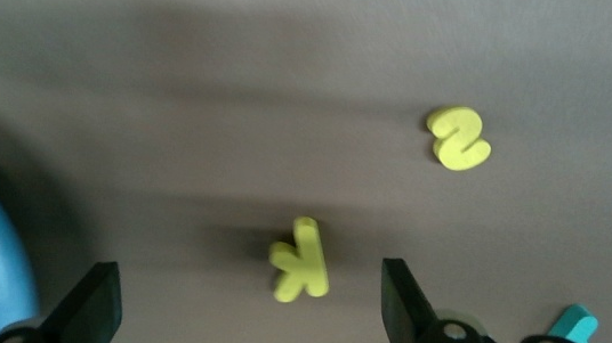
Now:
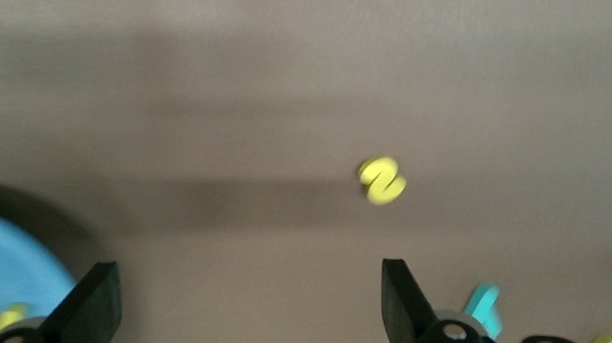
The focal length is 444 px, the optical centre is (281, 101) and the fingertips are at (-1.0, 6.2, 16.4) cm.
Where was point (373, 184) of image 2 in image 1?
[448, 140]
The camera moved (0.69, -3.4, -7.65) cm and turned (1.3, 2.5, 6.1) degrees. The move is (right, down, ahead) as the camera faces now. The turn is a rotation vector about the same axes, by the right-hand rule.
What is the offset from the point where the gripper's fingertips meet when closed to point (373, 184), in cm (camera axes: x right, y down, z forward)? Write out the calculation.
Same point in image 1: (448, 140)
Lens distortion: small
With the camera's turn undone = (448, 140) rotated by (-1.3, -2.5, -6.1) degrees = (430, 133)
Shift in x = 430 - 373 = 57 px
Pixels from centre = 430 - 281 = 149 px
Depth = (focal length * move right - pixels from centre * move ahead) / shift = (444 * 0.69 - 149 * (-7.65)) / 57 = (306.36 - (-1139.85)) / 57 = 1446.21 / 57 = 25.4 cm
Right of the camera = (x - centre x) * depth / focal length = (373 - 281) * 25.4 / 444 = 5.3 cm
Down from the camera = (y - centre y) * depth / focal length = (184 - 101) * 25.4 / 444 = 4.7 cm
From the fingertips = (right, down, depth) - fingertips = (5.3, 4.7, 25.4) - (-1.0, 6.2, 16.4) = (6.3, -1.5, 9.0) cm
Would closing now pinch that exact spot? no
